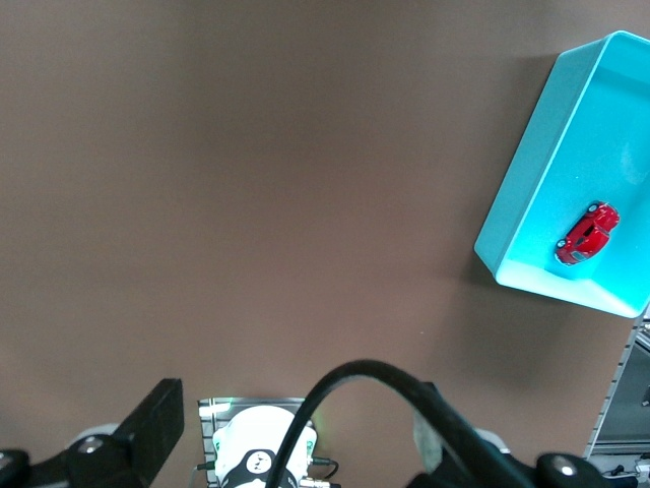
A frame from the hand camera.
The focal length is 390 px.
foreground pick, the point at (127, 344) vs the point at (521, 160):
the point at (521, 160)
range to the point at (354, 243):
58.7 cm
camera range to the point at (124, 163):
52.5 cm
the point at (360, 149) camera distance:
53.9 cm
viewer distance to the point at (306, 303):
61.7 cm
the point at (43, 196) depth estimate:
53.5 cm
